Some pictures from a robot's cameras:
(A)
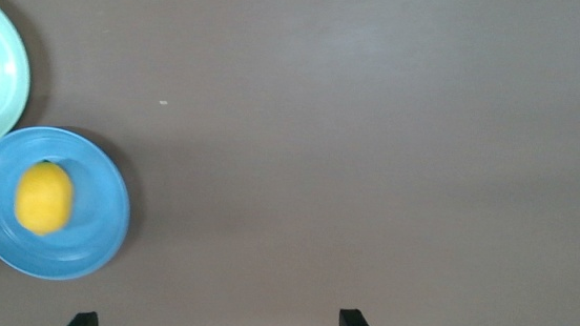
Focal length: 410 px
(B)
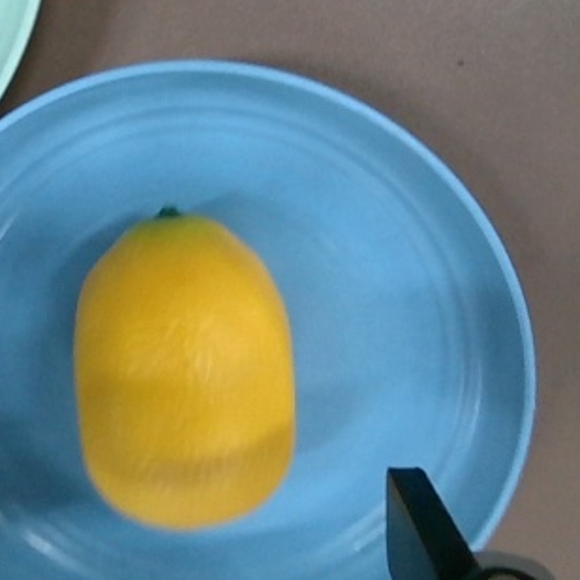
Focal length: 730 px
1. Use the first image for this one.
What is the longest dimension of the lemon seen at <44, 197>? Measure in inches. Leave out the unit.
3.4
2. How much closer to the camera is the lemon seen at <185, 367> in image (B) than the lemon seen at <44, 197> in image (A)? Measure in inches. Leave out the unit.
11.3
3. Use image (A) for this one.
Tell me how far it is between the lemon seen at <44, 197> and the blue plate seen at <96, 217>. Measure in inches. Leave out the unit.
2.9
